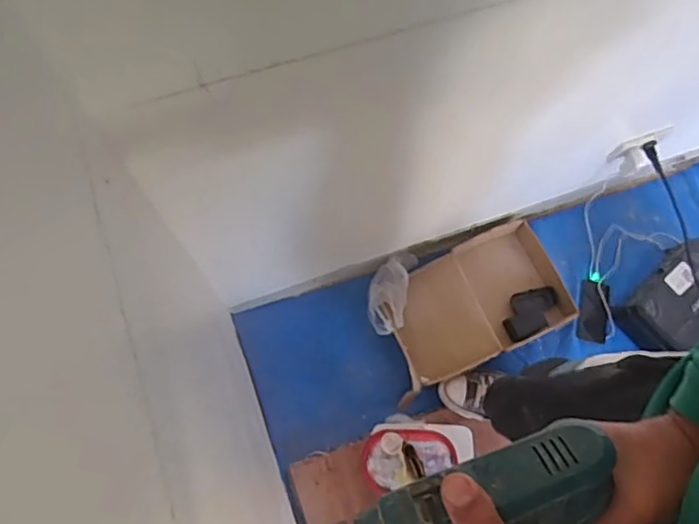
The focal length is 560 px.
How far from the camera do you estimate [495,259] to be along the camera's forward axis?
1.347 m

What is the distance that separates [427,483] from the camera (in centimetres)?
36.3

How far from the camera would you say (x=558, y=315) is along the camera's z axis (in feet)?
4.293

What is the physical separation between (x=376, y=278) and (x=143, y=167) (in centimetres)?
76.3

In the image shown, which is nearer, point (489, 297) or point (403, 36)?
point (403, 36)

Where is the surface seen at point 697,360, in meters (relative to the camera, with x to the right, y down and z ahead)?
(0.251, 0.071, 0.403)

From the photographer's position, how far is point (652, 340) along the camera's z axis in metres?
1.211

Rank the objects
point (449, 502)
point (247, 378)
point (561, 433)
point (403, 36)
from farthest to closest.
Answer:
1. point (247, 378)
2. point (403, 36)
3. point (561, 433)
4. point (449, 502)

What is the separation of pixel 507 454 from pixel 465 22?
39.4 cm

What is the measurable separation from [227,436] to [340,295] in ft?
1.322

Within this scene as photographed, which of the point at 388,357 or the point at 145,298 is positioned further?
the point at 388,357

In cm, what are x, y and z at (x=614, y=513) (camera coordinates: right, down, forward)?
(17.6, 16.7, 36.9)

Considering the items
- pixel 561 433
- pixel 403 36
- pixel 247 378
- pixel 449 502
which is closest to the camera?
pixel 449 502

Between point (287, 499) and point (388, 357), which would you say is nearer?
point (287, 499)

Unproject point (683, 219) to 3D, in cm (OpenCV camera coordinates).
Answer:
(83.1, -10.5, 139.6)

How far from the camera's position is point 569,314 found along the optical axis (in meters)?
1.303

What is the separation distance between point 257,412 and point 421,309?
0.432 metres

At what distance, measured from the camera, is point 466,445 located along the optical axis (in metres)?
1.134

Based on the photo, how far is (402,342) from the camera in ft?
4.155

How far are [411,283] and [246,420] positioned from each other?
1.554 ft

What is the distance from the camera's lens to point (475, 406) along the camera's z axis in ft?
3.887

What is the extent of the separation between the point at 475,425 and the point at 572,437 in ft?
2.858

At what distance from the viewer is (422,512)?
13.89 inches
